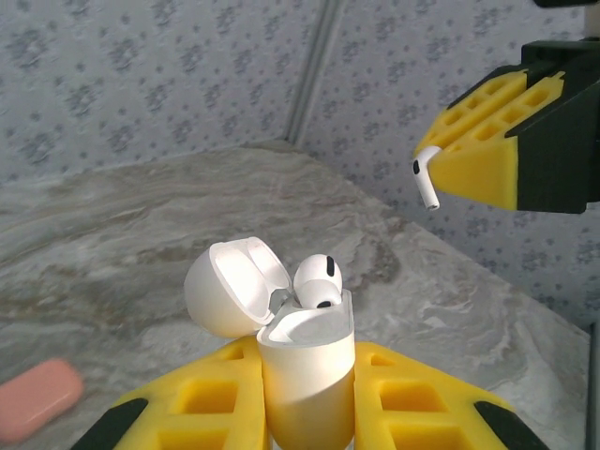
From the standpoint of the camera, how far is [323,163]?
906 millimetres

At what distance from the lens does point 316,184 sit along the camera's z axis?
73.9cm

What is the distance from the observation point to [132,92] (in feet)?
1.810

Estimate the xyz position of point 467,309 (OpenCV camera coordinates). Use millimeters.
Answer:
(256, 128, 553)

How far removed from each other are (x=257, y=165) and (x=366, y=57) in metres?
0.326

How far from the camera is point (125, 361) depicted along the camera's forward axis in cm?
33.3

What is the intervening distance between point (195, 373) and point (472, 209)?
750 millimetres

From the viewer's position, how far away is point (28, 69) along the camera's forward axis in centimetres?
43.6

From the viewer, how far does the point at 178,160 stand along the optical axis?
25.54 inches

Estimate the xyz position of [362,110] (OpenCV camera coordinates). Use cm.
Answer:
(14.1, -25.3, 80.8)

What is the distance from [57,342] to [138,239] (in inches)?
6.36

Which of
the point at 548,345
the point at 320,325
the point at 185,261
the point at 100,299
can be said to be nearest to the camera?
the point at 320,325

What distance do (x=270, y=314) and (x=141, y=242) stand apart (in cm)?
42.3

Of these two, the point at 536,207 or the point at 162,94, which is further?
the point at 162,94

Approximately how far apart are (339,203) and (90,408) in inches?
20.21

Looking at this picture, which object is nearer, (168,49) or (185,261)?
(185,261)

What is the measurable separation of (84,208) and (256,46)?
426 millimetres

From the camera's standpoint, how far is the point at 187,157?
2.194ft

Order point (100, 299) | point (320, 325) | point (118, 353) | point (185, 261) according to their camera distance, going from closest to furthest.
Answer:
1. point (320, 325)
2. point (118, 353)
3. point (100, 299)
4. point (185, 261)

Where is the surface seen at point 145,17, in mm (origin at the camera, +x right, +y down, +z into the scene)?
(-212, -288, 506)

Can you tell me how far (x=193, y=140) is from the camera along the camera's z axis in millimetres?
699

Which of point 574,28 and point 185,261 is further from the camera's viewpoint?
point 574,28

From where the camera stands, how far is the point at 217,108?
69.8 centimetres
